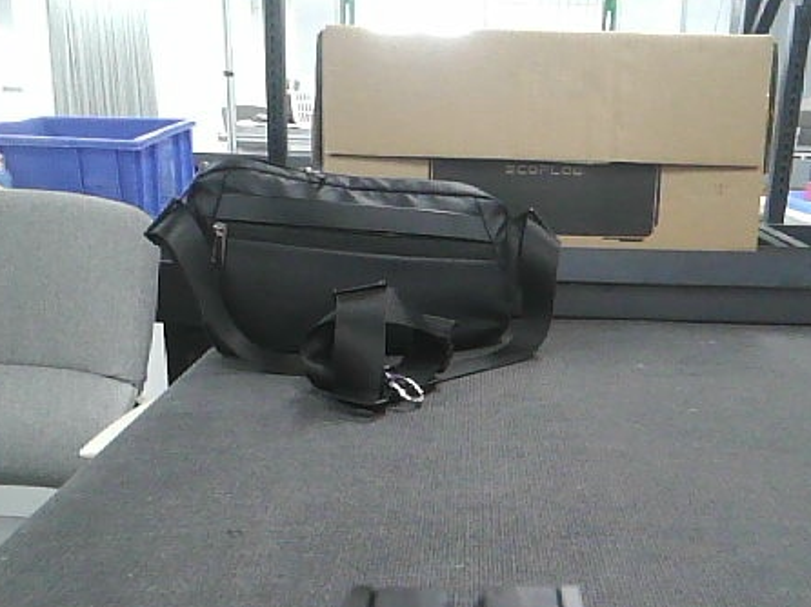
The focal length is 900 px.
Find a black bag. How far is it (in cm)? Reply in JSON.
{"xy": [382, 302], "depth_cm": 68.1}
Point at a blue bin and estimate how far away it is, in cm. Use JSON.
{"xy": [135, 162], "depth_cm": 142.2}
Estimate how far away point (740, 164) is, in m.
0.915
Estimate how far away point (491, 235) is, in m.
0.814
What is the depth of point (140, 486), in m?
0.542
